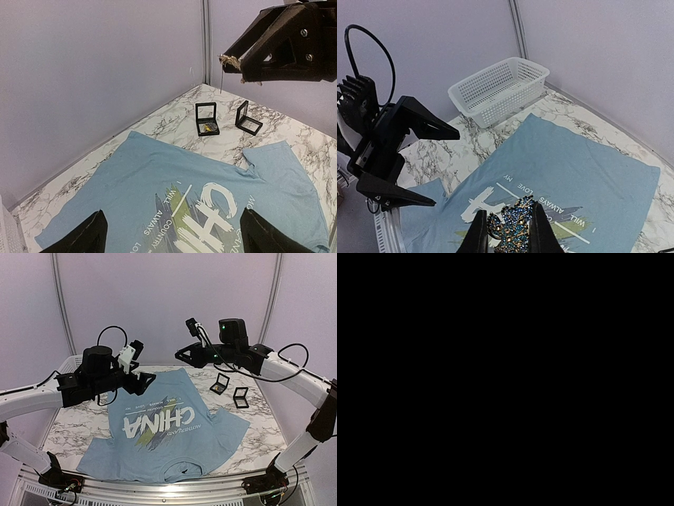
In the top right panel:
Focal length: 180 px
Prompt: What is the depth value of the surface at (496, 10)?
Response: ~65.5 cm

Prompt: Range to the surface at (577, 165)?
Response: ~45.6 cm

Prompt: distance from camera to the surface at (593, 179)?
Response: ~41.5 cm

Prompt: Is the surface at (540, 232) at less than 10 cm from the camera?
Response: yep

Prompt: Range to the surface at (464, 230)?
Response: ~39.7 cm

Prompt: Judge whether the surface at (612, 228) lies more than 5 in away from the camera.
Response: yep

